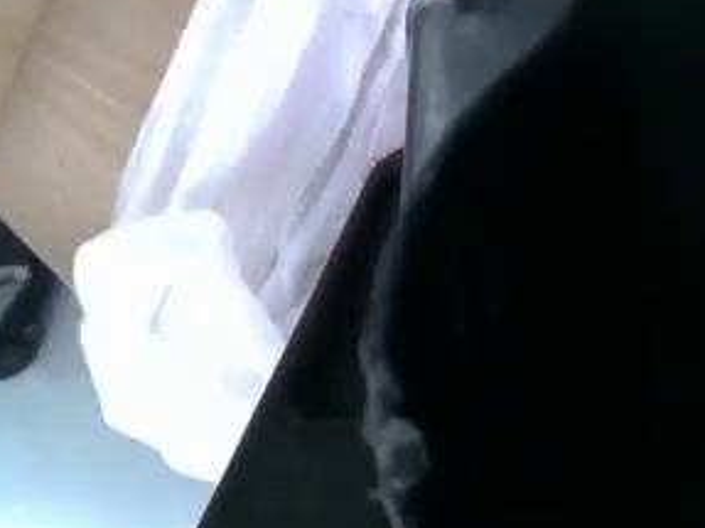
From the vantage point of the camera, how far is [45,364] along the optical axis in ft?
6.150

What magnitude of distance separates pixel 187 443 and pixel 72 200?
0.980 ft

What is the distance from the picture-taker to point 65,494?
173.6 centimetres

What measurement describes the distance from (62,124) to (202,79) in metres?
0.276

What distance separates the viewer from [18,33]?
0.706 metres

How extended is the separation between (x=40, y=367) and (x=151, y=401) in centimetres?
161.8

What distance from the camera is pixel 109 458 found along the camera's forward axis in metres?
1.672

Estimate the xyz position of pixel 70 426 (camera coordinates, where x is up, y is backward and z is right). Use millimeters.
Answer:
(-328, -1776, -566)

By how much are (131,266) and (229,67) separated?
108 mm

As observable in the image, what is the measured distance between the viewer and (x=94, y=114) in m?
0.613

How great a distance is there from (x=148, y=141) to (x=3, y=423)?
1.676 metres

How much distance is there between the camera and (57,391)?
6.005 ft

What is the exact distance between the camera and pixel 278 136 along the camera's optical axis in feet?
1.396

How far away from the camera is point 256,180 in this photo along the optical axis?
425mm

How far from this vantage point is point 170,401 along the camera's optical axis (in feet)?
1.247

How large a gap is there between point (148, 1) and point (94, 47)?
0.066 meters

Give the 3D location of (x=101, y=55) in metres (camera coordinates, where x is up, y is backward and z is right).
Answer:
(0.156, -0.623, -0.183)

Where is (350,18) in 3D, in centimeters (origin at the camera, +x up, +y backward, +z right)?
(12.8, -41.7, -0.1)
